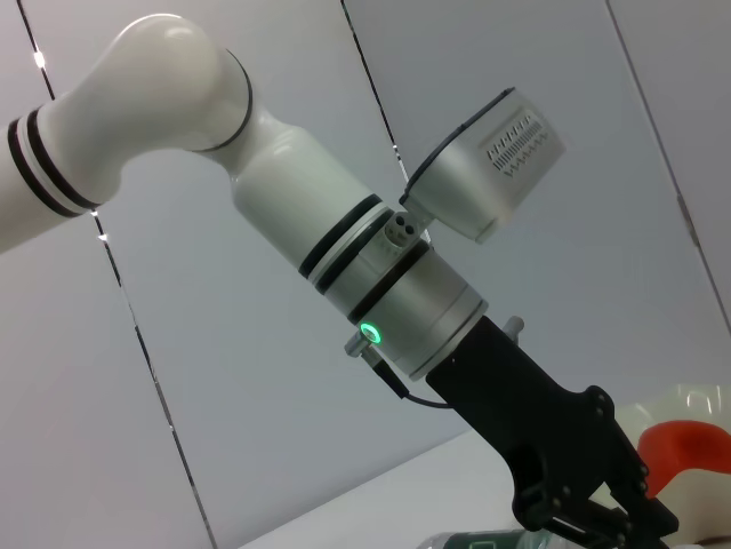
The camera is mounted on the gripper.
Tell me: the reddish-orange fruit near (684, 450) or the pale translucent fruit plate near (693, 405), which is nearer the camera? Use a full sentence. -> Between the reddish-orange fruit near (684, 450) and the pale translucent fruit plate near (693, 405), the one more in the foreground is the reddish-orange fruit.
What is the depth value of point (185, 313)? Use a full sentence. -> The camera is separated from point (185, 313) by 844 millimetres.
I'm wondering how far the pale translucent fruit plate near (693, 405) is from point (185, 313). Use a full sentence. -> The direct distance between point (185, 313) and the pale translucent fruit plate near (693, 405) works out to 565 millimetres.
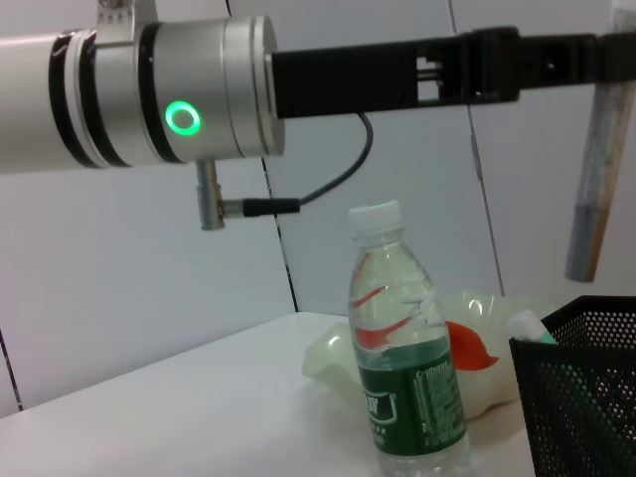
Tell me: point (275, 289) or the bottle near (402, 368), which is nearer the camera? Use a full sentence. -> Between point (275, 289) and the bottle near (402, 368), the one more in the foreground is the bottle near (402, 368).
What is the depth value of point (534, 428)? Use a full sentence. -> The camera is separated from point (534, 428) by 280 millimetres.
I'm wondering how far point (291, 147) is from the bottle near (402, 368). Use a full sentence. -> The direct distance between the bottle near (402, 368) and point (291, 147) works out to 554 millimetres.
